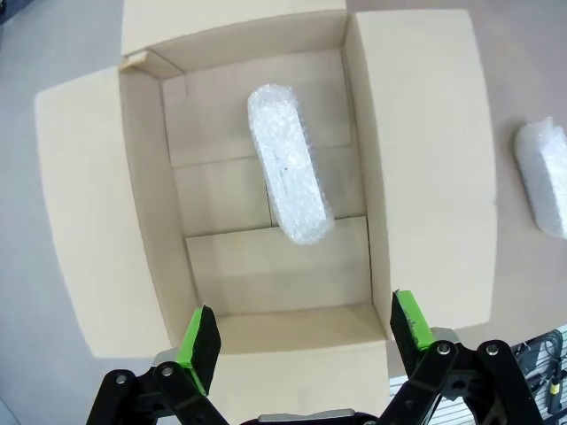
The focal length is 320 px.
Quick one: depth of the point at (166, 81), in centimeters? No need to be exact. Its depth is about 39 cm.
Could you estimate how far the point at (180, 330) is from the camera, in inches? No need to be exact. Roughly 15 in.
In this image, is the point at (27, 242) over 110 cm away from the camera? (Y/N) N.
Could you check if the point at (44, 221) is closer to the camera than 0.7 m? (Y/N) Y.
